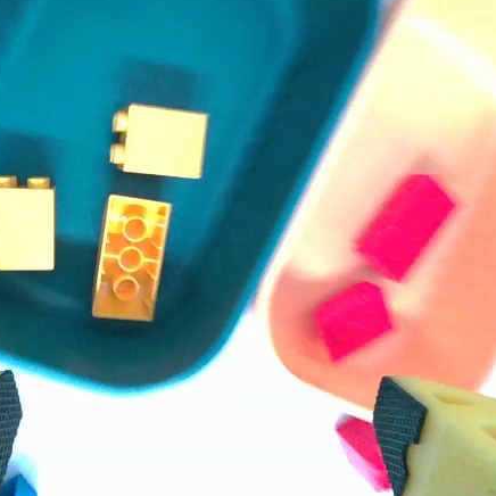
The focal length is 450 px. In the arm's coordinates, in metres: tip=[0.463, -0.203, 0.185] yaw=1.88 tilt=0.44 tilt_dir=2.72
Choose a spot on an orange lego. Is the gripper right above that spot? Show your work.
Orange lego: pixel (137, 222)
Going straight down, the gripper lands at: (111, 262)
Gap right in the picture ≈ 0.013 m
Gap up in the picture ≈ 0.021 m
Picture right, in the arm's axes = (cos(yaw), sin(yaw)) = (cos(1.88), sin(1.88)) = (-0.304, 0.953)
Picture up, in the arm's axes = (-sin(yaw), cos(yaw)) = (-0.953, -0.304)
Move = gap right × picture right + gap up × picture up = 0.013 × (-0.304, 0.953) + 0.021 × (-0.953, -0.304) = (-0.024, 0.006) m
Goal = tip + move = (0.463, -0.203) + (-0.024, 0.006) = (0.439, -0.197) m
Length of the move = √((-0.024)² + 0.006²) = 0.025 m
Lined up (within 0.02 m)? 0.025 ≥ 0.02, so no
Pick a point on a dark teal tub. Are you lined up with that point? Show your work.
Dark teal tub: pixel (40, 43)
Going straight down, the gripper lands at: (111, 262)
Gap right in the picture ≈ -0.032 m
Gap up in the picture ≈ 0.112 m
Picture right, in the arm's axes = (cos(yaw), sin(yaw)) = (cos(1.88), sin(1.88)) = (-0.304, 0.953)
Picture up, in the arm's axes = (-sin(yaw), cos(yaw)) = (-0.953, -0.304)
Move = gap right × picture right + gap up × picture up = -0.032 × (-0.304, 0.953) + 0.112 × (-0.953, -0.304) = (-0.097, -0.065) m
Goal = tip + move = (0.463, -0.203) + (-0.097, -0.065) = (0.366, -0.268) m
Length of the move = √((-0.097)² + (-0.065)²) = 0.117 m
Lined up (within 0.02 m)? 0.117 ≥ 0.02, so no
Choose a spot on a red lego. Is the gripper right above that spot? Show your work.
Red lego: pixel (418, 208)
Going straight down, the gripper lands at: (111, 262)
Gap right in the picture ≈ 0.188 m
Gap up in the picture ≈ 0.026 m
Picture right, in the arm's axes = (cos(yaw), sin(yaw)) = (cos(1.88), sin(1.88)) = (-0.304, 0.953)
Picture up, in the arm's axes = (-sin(yaw), cos(yaw)) = (-0.953, -0.304)
Move = gap right × picture right + gap up × picture up = 0.188 × (-0.304, 0.953) + 0.026 × (-0.953, -0.304) = (-0.082, 0.171) m
Goal = tip + move = (0.463, -0.203) + (-0.082, 0.171) = (0.381, -0.032) m
Length of the move = √((-0.082)² + 0.171²) = 0.190 m
Lined up (within 0.02 m)? 0.190 ≥ 0.02, so no
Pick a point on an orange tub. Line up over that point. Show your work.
Orange tub: pixel (457, 102)
Going straight down, the gripper lands at: (111, 262)
Gap right in the picture ≈ 0.232 m
Gap up in the picture ≈ 0.095 m
Picture right, in the arm's axes = (cos(yaw), sin(yaw)) = (cos(1.88), sin(1.88)) = (-0.304, 0.953)
Picture up, in the arm's axes = (-sin(yaw), cos(yaw)) = (-0.953, -0.304)
Move = gap right × picture right + gap up × picture up = 0.232 × (-0.304, 0.953) + 0.095 × (-0.953, -0.304) = (-0.161, 0.192) m
Goal = tip + move = (0.463, -0.203) + (-0.161, 0.192) = (0.302, -0.011) m
Length of the move = √((-0.161)² + 0.192²) = 0.251 m
Lined up to begin with (within 0.02 m)? 0.251 ≥ 0.02, so no
